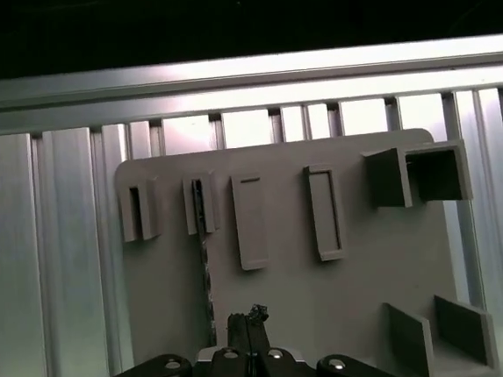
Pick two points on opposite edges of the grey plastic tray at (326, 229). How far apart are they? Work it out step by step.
Physical size ≈ 20.5 cm
Edges: (129, 289), (450, 254)
Size in the image = sqrt((450 - 129)^2 + (289 - 254)^2) = 323 px
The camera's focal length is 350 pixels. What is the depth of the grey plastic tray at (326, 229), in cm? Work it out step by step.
Depth = focal length * physical size / size in the image = 350 * 20.5 / 323 = 22.2 cm
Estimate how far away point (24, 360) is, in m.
0.22
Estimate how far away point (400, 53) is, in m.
0.23
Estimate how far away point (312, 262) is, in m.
0.22
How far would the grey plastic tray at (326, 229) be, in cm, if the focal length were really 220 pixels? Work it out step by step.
Depth = focal length * physical size / size in the image = 220 * 20.5 / 323 = 14.0 cm
